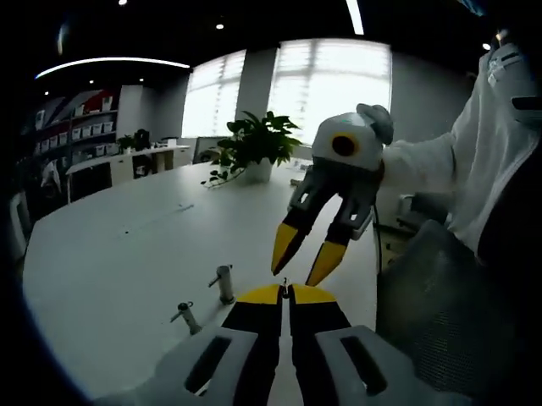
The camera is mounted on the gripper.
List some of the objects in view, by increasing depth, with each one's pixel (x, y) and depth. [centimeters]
metal cylinder with pin: [183, 309]; 15.3 cm
metal cylinder with pin: [223, 277]; 21.8 cm
green potted plant: [255, 145]; 79.9 cm
black mesh chair: [207, 150]; 189.1 cm

